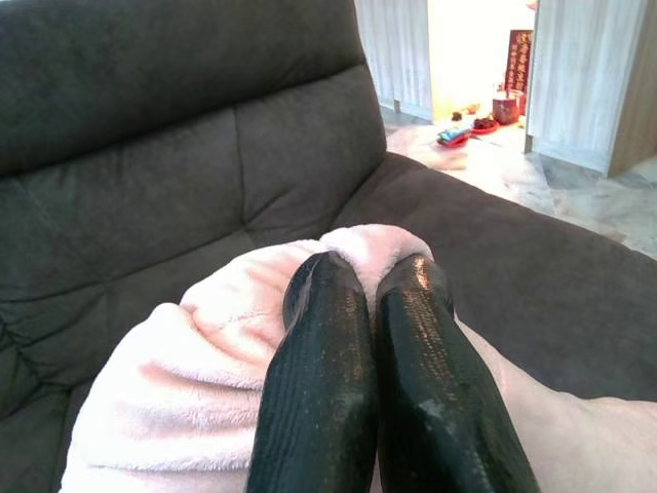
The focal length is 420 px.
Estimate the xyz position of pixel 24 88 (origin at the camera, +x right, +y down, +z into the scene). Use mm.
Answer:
(-396, -195, 543)

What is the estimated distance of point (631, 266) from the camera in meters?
0.461

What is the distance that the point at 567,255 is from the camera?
19.43 inches

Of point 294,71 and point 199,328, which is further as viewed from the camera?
point 294,71

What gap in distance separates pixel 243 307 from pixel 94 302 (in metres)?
0.616

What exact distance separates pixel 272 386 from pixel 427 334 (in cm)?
2.4

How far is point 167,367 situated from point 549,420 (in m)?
0.124

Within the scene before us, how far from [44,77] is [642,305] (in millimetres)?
753

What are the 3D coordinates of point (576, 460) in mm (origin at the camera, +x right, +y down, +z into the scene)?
(83, 74, 138)

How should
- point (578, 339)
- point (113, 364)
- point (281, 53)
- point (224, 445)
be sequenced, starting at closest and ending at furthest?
1. point (224, 445)
2. point (113, 364)
3. point (578, 339)
4. point (281, 53)

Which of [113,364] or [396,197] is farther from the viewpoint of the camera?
[396,197]

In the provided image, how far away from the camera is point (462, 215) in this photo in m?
0.603

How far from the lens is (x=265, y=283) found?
116mm

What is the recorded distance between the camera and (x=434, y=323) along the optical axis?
0.215ft

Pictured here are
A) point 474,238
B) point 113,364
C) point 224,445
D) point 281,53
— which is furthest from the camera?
point 281,53

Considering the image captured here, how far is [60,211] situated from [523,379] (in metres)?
0.645

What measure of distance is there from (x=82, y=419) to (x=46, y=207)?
23.72 inches

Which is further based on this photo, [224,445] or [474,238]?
[474,238]

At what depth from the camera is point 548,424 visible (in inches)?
5.46

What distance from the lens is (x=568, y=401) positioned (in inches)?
6.07

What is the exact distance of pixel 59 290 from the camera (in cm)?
60.7

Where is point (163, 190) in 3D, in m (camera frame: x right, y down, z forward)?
(-0.251, -0.075, 0.631)

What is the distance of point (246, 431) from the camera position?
87 mm
